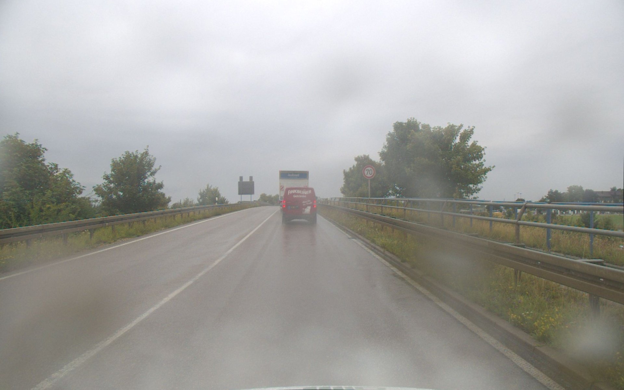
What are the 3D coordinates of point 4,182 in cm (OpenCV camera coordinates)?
(-1201, -35, 2015)

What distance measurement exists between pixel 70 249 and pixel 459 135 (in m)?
25.4

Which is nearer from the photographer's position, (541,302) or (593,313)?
(593,313)

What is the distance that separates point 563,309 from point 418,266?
15.3 ft

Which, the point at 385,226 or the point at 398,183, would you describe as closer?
the point at 385,226

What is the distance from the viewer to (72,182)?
2103 centimetres

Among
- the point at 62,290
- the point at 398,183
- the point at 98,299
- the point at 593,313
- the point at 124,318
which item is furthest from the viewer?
the point at 398,183

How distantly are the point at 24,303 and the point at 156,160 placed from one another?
103ft

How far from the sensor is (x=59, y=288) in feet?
28.1

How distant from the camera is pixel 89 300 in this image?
25.1 feet

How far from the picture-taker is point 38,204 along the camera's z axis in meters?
19.8

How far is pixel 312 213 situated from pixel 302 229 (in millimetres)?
934

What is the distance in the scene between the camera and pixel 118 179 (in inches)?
1403

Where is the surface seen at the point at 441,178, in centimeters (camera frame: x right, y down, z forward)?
(781, -80, 3299)

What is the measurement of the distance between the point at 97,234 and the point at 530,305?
606 inches

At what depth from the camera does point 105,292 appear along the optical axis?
8.20m

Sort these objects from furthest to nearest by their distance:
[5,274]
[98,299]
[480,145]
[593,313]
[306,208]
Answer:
[480,145], [306,208], [5,274], [98,299], [593,313]

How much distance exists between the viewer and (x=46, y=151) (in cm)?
2196

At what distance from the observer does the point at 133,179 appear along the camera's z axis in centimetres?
3503

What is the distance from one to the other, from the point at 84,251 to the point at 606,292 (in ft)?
43.6

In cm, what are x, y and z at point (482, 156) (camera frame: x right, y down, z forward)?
(1020, -208, 3238)

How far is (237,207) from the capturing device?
54295 millimetres
